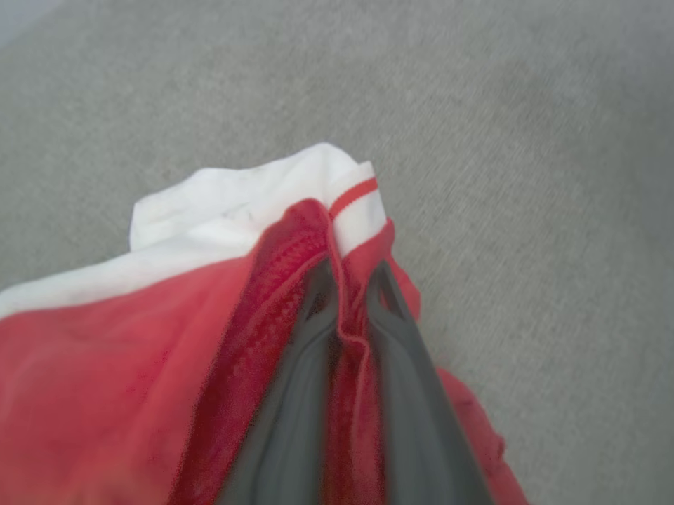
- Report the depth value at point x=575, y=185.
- 16.7 centimetres
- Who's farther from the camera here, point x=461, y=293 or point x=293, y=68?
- Point x=293, y=68
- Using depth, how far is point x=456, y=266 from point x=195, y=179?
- 12.9 centimetres
